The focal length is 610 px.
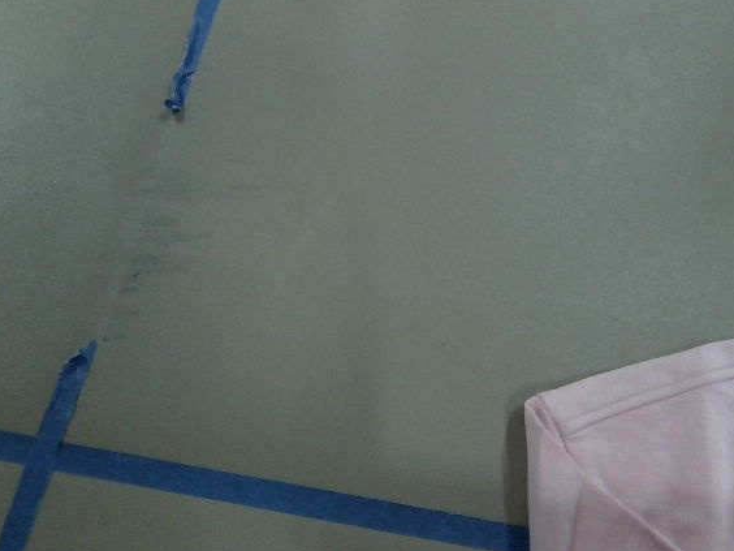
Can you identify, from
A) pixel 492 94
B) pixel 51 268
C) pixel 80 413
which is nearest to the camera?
pixel 80 413

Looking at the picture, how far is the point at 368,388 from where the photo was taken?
22.8 cm

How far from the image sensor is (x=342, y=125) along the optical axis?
0.896 ft

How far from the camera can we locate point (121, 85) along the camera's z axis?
27.5cm

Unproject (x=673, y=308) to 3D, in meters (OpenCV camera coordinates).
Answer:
(0.126, 0.013, 0.248)

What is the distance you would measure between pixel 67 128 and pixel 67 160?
0.017 m

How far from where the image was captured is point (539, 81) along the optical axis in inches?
11.36

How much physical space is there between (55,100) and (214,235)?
0.324ft

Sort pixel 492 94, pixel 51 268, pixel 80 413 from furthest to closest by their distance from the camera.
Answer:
pixel 492 94, pixel 51 268, pixel 80 413

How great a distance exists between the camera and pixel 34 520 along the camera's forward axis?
8.05 inches

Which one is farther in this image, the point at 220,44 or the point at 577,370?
the point at 220,44

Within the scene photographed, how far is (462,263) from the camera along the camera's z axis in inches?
9.85

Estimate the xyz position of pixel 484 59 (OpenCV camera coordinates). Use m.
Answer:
(0.056, -0.103, 0.292)

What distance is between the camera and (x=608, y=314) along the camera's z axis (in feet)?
0.804

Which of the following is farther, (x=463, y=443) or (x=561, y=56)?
(x=561, y=56)

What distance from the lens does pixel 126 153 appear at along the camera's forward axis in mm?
261

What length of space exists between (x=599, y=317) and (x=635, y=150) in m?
0.085

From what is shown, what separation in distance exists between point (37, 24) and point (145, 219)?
11.9 centimetres

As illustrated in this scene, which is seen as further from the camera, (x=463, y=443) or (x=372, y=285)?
(x=372, y=285)

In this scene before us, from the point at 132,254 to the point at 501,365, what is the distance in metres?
0.153

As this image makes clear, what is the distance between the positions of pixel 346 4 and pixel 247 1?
48 millimetres

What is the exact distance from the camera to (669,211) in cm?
26.5

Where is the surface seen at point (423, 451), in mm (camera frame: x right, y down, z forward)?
(21, 64, 220)
